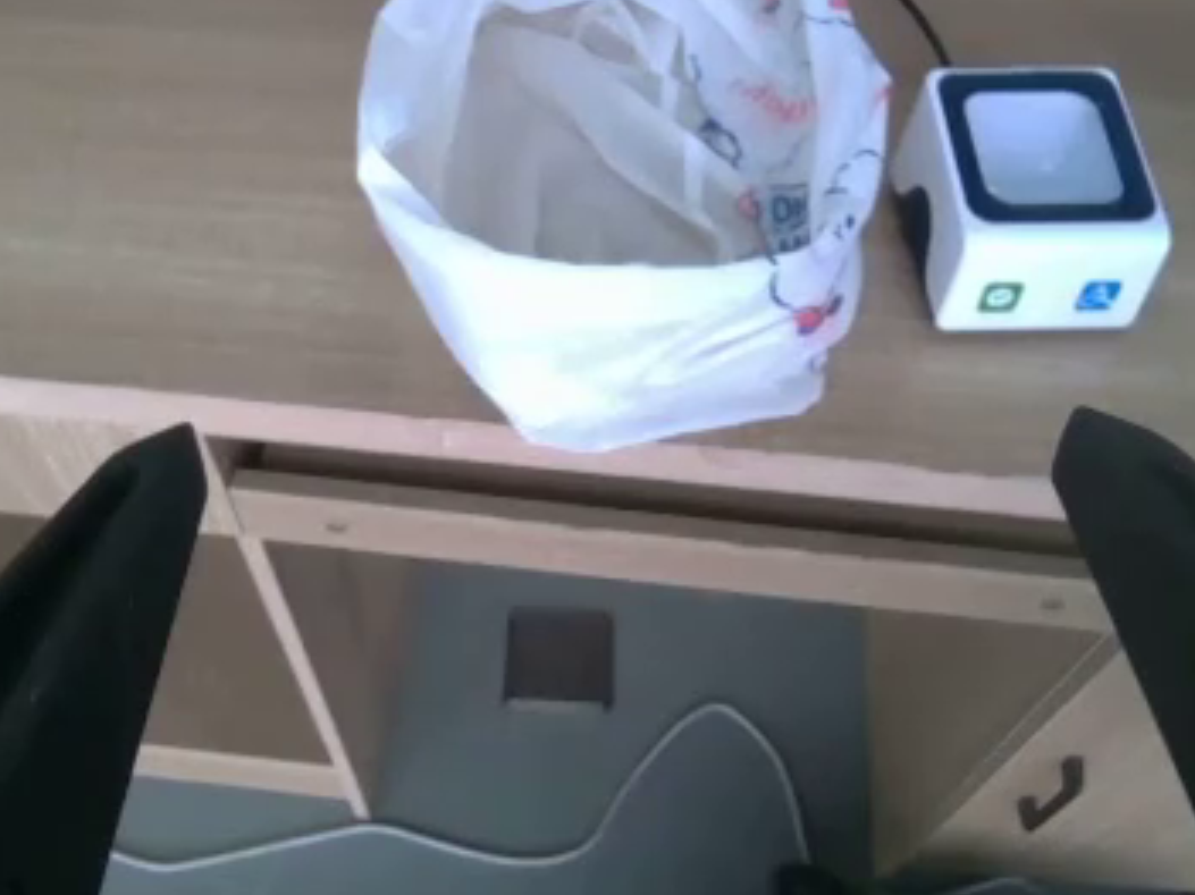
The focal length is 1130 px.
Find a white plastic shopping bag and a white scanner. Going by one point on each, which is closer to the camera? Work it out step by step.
White plastic shopping bag: at (624, 161), depth ≈ 55.7 cm
White scanner: at (1040, 185), depth ≈ 48.3 cm
Depths: 48.3 < 55.7
Closer: white scanner
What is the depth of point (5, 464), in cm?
57.1
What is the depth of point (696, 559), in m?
0.577
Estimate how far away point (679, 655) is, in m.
1.177
